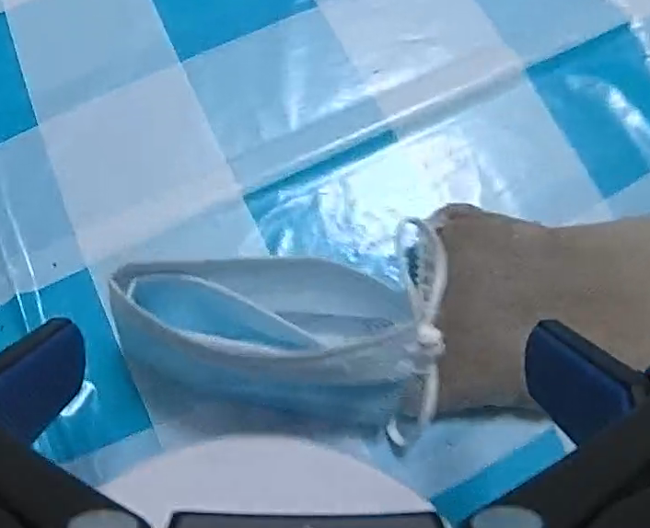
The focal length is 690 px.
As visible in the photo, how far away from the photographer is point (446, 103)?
23.4 centimetres

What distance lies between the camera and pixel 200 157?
0.225 metres

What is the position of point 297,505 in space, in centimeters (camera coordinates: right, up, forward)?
(-0.5, -5.0, 13.4)

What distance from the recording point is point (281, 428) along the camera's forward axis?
20.5cm

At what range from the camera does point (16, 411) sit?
0.112 metres

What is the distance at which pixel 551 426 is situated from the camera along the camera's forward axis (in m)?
0.209

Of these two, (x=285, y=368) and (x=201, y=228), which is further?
(x=201, y=228)

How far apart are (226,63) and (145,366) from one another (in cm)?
10.8

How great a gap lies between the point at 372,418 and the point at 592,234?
0.086 metres

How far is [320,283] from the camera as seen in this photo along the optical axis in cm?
17.3

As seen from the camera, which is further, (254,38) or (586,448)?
(254,38)

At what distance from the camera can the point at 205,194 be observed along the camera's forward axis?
0.222m

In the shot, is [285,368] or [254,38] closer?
[285,368]

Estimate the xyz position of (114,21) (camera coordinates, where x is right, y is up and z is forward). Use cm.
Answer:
(-7.9, 8.9, 23.6)

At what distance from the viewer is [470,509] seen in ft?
0.662

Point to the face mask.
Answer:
(276, 337)

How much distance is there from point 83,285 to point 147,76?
7.8cm

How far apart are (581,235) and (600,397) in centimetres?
9.9
